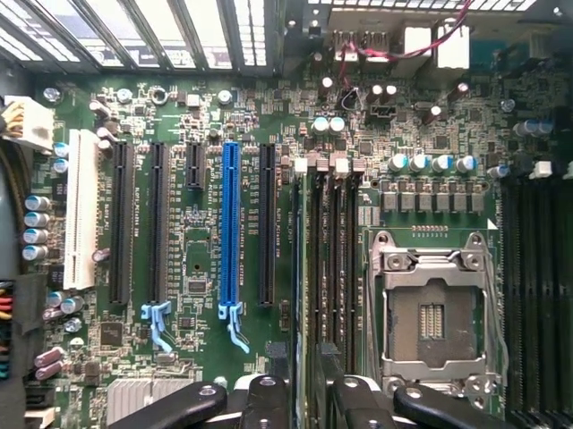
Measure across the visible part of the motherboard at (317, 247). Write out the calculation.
Actual size ~ 27.3 cm
Endpoints: (23, 253), (502, 244)
Apparent size = sqrt((502 - 23)**2 + (253 - 244)**2) = 479 px
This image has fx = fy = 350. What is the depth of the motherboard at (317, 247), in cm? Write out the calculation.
Depth = focal length * actual size / apparent size = 350 * 27.3 / 479 = 19.9 cm
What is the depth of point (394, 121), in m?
0.210
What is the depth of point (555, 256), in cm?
20.8
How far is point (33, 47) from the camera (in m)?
0.179
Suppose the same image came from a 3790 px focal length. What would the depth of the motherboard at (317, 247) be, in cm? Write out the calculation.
Depth = focal length * actual size / apparent size = 3790 * 27.3 / 479 = 216.0 cm
